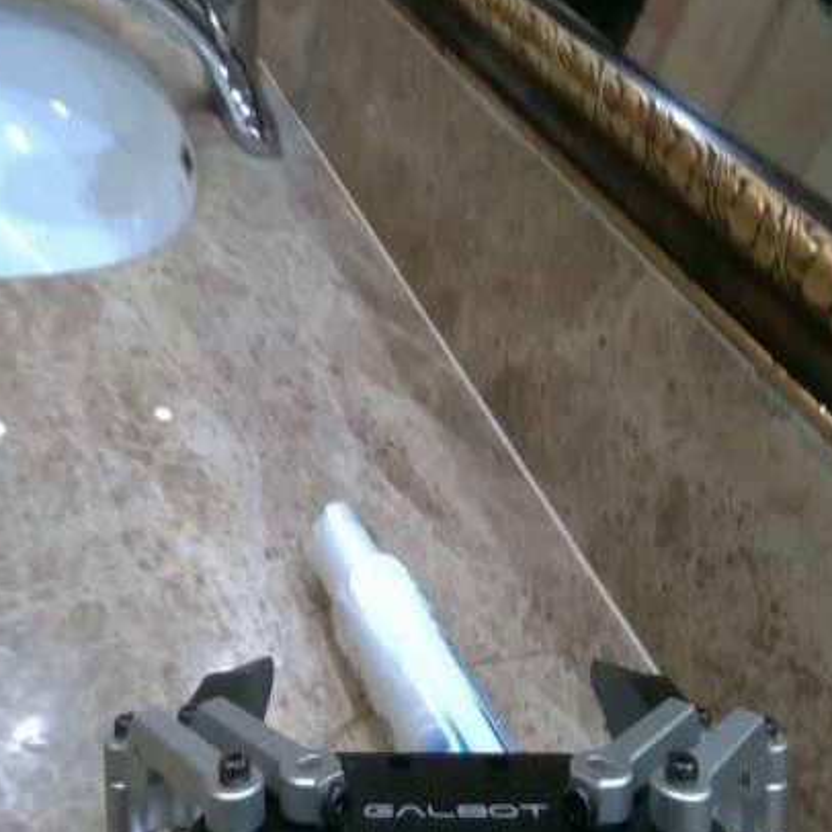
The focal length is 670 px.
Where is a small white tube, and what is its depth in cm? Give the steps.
Pixel: (396, 648)
Edge pixels: (353, 665), (433, 619)
Apparent span = √((433 − 353)² + (665 − 619)²) = 92 px
Physical span ≈ 3.7 cm
Depth = focal length × physical span / apparent span = 670 × 3.7 / 92 = 26.9 cm
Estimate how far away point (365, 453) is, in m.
0.386
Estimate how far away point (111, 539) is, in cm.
29.6
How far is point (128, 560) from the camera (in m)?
0.292
